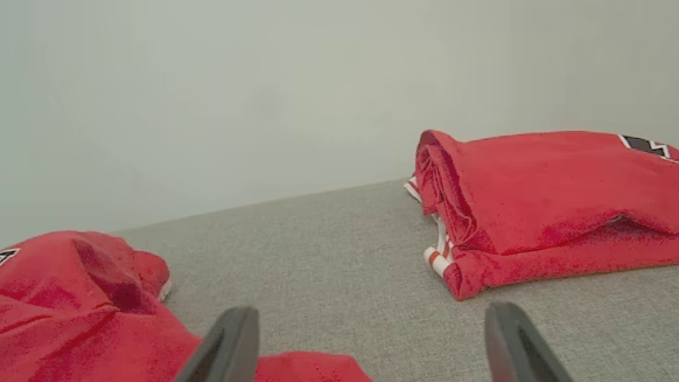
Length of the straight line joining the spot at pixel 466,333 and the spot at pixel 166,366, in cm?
13.5
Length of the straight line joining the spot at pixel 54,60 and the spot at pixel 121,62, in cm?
6.1
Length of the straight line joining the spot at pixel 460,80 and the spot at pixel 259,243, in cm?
32.7
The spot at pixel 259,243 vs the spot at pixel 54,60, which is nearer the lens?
spot at pixel 259,243
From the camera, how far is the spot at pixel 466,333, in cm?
26.2
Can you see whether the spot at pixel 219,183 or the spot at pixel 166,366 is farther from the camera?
spot at pixel 219,183
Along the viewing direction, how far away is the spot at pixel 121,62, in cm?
59.7
